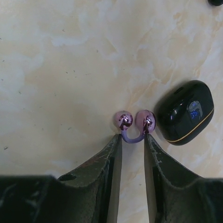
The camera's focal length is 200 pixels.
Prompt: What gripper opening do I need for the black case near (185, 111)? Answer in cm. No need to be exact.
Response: 5cm.

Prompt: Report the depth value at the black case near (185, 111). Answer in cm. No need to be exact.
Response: 15cm.

